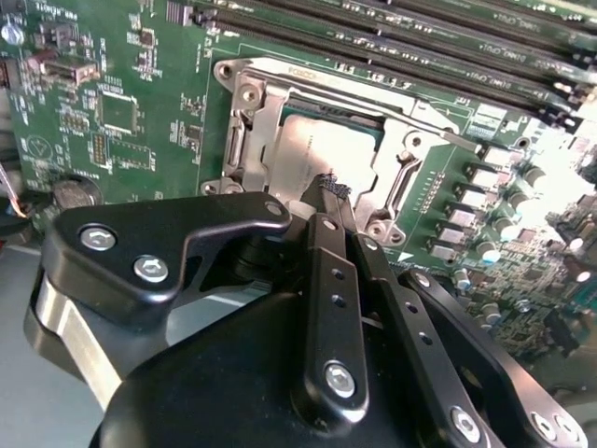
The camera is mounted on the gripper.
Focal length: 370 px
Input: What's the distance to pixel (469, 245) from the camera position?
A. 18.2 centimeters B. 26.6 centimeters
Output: A
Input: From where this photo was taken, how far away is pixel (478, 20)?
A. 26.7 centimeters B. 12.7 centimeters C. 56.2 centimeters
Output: B
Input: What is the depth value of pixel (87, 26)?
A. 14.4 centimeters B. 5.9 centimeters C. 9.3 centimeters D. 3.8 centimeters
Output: A
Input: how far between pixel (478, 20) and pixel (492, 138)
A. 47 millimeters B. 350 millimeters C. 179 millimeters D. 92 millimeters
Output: A
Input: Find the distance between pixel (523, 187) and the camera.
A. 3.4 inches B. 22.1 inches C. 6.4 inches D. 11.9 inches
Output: C
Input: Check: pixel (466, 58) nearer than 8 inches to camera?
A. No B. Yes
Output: B
